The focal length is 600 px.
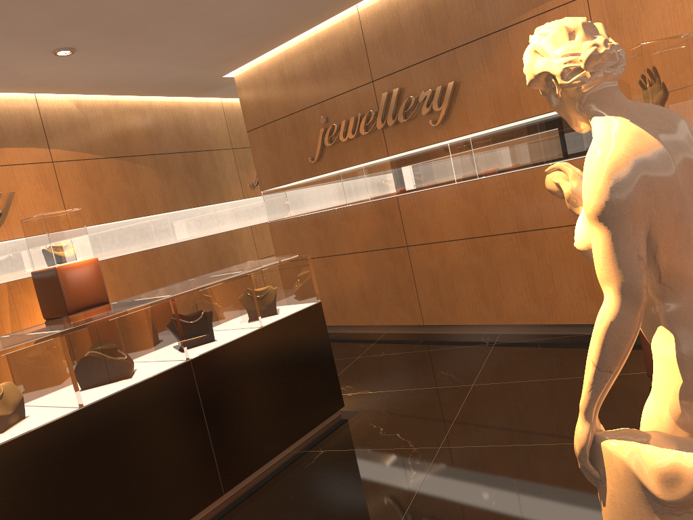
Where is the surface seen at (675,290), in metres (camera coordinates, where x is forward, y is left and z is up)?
(1.30, -0.71, -0.07)

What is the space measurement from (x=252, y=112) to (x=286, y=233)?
153cm

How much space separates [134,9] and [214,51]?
1.62 meters

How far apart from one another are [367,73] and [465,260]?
2081 mm

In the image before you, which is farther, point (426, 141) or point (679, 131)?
point (426, 141)

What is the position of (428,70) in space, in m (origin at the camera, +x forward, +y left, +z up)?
(5.44, -0.74, 1.72)

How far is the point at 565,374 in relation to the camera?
423 cm

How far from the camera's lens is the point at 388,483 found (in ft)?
10.5

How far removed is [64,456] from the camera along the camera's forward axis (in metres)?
2.68

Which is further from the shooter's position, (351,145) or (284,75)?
(284,75)

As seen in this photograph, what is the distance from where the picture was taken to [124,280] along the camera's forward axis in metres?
7.03

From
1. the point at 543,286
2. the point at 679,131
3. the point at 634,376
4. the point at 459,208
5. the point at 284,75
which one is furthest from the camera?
the point at 284,75

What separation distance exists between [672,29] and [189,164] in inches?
232

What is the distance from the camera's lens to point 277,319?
3943 mm

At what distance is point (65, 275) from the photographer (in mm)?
5595

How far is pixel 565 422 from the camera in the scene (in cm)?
348

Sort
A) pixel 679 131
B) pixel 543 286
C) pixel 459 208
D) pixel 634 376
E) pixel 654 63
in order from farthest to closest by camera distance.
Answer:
pixel 459 208 → pixel 543 286 → pixel 634 376 → pixel 654 63 → pixel 679 131

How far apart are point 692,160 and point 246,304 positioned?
111 inches

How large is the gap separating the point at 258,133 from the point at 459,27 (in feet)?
9.85

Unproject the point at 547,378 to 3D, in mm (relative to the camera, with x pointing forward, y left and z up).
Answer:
(4227, -1418, -832)

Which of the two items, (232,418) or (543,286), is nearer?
(232,418)

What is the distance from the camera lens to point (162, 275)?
7.47 m

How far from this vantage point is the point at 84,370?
2816 millimetres
